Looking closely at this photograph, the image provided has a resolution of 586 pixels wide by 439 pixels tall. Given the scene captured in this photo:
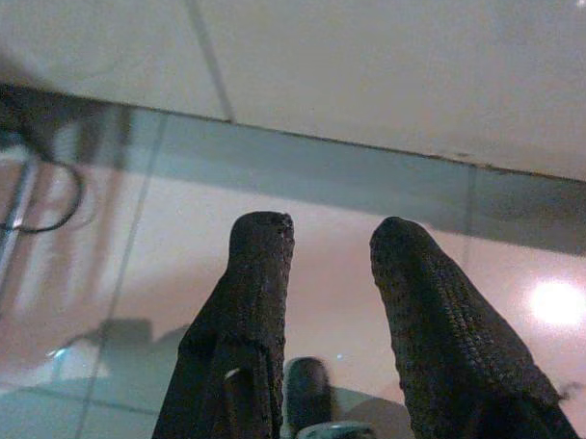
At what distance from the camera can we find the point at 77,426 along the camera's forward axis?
0.619 m

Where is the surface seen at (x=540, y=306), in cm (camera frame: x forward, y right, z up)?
(65.0, 41.8, -14.8)

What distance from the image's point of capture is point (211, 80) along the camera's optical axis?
53.4 cm

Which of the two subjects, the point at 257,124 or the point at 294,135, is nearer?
the point at 257,124

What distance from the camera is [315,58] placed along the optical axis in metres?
0.440

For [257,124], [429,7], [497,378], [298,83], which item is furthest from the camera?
[257,124]

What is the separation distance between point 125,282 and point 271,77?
419 millimetres

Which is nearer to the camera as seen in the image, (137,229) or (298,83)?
(298,83)

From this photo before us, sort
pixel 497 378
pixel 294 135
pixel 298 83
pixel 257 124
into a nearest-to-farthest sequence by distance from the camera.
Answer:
1. pixel 497 378
2. pixel 298 83
3. pixel 257 124
4. pixel 294 135

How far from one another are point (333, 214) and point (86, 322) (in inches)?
17.75

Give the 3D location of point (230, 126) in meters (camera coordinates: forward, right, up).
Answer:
(0.721, -0.114, 0.171)

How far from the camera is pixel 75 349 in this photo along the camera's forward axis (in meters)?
0.643

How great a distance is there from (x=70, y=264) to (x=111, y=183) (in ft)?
0.504

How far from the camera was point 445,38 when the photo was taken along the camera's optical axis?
366mm

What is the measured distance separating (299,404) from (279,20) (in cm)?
53.3

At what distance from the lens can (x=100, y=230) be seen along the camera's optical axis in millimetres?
684

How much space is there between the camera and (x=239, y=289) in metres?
0.070

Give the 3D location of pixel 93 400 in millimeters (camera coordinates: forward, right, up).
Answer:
(627, -317, -286)

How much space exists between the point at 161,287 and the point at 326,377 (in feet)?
1.017

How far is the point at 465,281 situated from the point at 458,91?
1.429 feet

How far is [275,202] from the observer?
689 mm

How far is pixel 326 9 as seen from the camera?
1.191 ft
